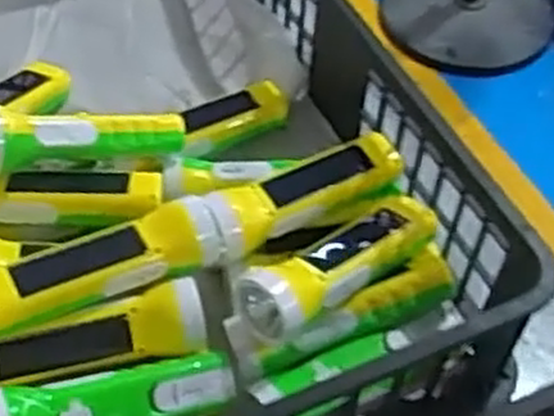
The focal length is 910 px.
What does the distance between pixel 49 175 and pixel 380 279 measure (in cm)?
27.0

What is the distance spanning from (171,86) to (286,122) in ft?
0.416

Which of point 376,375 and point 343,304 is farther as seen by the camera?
point 343,304

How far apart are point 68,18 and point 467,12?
1.332 meters

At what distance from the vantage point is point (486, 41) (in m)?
2.050

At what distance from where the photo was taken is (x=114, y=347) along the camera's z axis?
0.641m

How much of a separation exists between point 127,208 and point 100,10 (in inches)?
13.07

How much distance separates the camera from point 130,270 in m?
0.638

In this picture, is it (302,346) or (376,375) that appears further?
(302,346)

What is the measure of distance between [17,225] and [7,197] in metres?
0.025

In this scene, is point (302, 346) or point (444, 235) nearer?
point (302, 346)

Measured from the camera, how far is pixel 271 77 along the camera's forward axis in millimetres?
895

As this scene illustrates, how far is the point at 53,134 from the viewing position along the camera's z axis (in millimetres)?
694

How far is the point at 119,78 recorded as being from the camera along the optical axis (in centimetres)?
90.6

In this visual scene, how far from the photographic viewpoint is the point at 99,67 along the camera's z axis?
2.982 ft

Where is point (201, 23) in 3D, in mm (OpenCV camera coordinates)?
(-78, -192, 942)

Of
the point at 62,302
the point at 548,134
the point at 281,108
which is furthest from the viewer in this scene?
the point at 548,134

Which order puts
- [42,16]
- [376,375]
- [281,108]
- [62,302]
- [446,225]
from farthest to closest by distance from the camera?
[42,16], [281,108], [446,225], [62,302], [376,375]

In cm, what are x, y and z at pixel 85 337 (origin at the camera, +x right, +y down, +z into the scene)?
(-13.5, 9.1, 63.5)

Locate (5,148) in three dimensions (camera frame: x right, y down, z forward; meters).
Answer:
(-0.203, -0.045, 0.673)

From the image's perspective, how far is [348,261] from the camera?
65.2 cm

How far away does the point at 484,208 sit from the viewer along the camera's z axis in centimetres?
65.9

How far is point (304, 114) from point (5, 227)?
317 millimetres
